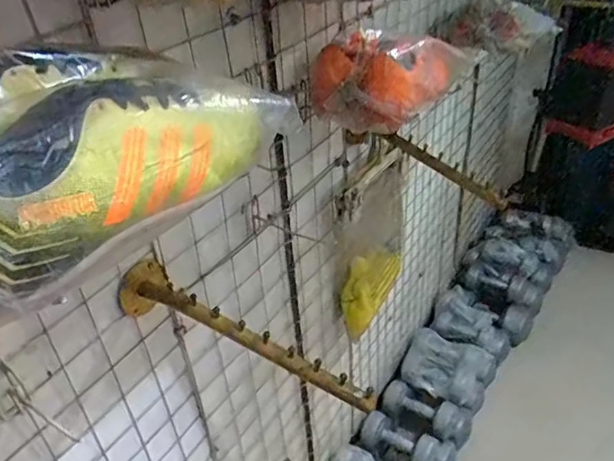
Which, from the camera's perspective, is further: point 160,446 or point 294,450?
point 294,450

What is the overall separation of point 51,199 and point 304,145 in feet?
1.87

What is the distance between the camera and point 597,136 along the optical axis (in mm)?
1633

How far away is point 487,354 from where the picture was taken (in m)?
1.61

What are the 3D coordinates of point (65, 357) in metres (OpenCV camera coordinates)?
(-0.253, 0.133, 0.551)

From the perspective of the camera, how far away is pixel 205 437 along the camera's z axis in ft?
2.71

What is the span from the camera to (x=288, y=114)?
427 millimetres

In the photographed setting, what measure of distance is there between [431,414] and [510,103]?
108.7 centimetres

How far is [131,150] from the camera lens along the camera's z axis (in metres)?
0.32

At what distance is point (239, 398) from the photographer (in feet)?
2.83

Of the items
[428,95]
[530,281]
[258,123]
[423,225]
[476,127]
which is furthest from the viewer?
[530,281]

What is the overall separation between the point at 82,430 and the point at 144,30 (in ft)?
1.45

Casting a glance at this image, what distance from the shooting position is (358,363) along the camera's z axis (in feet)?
4.50

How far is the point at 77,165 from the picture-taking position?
0.947 ft

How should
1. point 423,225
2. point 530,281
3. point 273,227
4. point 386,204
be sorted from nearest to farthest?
point 273,227 < point 386,204 < point 423,225 < point 530,281

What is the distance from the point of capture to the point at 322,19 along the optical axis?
0.77 meters

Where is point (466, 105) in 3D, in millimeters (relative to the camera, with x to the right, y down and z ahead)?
(437, -340, 1455)

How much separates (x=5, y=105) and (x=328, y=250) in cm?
71.8

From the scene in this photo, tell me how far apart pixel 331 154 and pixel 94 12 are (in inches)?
20.02

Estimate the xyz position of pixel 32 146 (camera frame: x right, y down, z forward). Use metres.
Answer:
(-0.141, -0.043, 0.270)

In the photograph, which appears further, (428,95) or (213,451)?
(213,451)

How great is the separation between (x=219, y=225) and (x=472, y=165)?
48.16 inches

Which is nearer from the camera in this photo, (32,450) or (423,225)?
(32,450)
